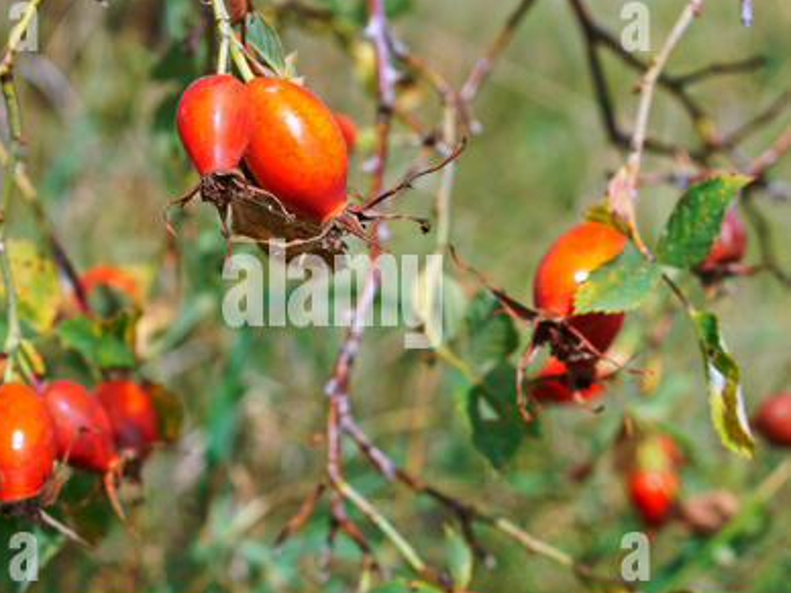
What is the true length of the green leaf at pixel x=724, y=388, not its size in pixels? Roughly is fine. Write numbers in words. Two centimetres.
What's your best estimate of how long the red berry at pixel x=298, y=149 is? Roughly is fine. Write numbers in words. Two centimetres.
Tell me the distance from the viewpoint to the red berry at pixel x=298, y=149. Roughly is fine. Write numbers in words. Eighteen centimetres.
